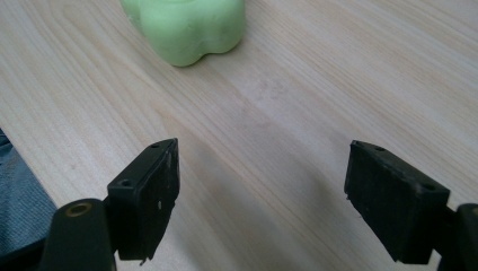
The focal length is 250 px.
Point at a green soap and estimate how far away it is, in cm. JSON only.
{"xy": [189, 28], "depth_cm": 11.3}
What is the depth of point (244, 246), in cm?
11.2
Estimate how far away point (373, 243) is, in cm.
11.0
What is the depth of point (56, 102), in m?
0.138
